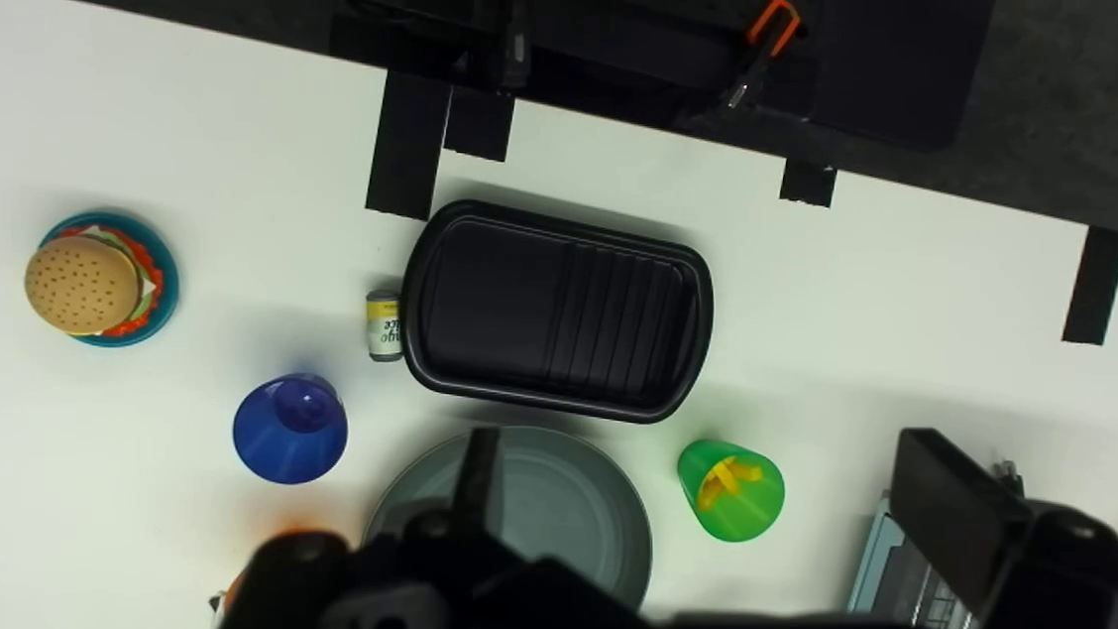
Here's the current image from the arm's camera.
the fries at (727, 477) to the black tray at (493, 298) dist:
0.25 meters.
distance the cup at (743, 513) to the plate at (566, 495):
0.15 meters.
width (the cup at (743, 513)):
0.09 meters.
